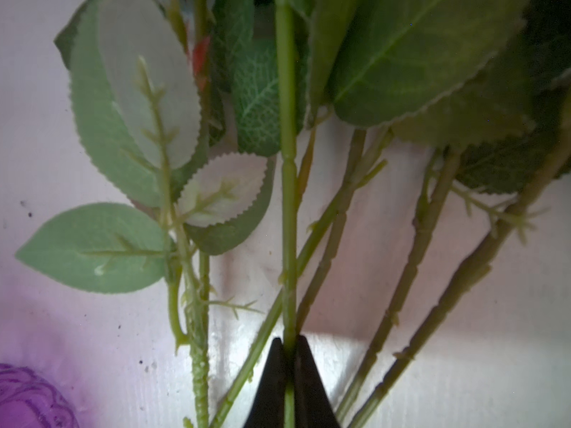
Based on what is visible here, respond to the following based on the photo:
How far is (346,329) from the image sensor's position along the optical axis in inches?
4.08

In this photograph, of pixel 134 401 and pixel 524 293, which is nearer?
pixel 524 293

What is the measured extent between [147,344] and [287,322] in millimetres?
86

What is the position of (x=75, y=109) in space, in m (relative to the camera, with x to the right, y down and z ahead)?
(-0.056, -0.026, 0.064)

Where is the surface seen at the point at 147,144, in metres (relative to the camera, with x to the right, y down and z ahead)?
(-0.038, -0.018, 0.067)

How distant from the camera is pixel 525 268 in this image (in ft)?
0.289

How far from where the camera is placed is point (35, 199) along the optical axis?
5.05 inches

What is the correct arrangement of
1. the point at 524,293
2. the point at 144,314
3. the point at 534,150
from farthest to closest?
1. the point at 144,314
2. the point at 524,293
3. the point at 534,150

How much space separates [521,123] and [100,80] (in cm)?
10.5

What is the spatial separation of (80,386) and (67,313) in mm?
41

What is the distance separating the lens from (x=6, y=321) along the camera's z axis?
0.467ft

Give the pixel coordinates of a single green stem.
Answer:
(287, 222)

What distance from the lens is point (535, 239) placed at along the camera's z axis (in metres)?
0.087

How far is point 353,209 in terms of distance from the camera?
9.8cm

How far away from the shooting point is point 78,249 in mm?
74

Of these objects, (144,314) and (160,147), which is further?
(144,314)

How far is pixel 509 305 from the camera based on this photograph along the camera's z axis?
0.296 ft

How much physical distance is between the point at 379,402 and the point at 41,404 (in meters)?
0.179
